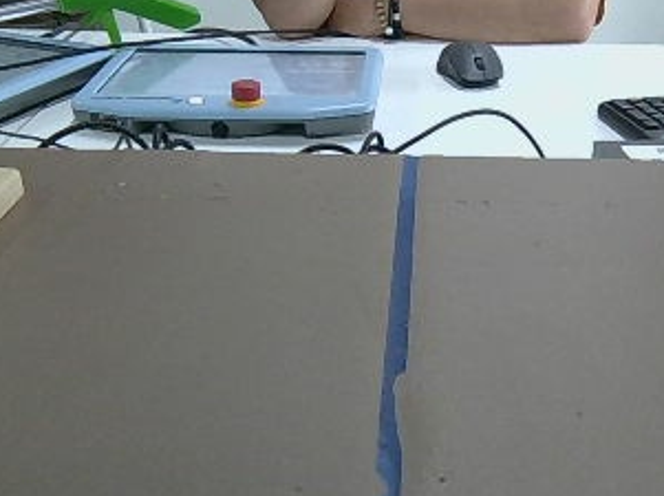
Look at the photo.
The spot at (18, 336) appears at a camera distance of 19.8in.
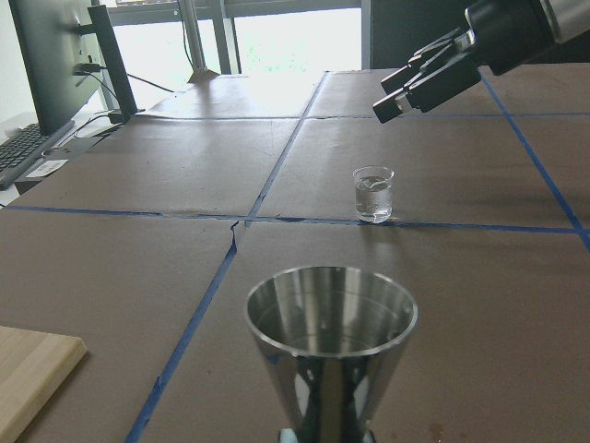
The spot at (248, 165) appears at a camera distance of 28.5in.
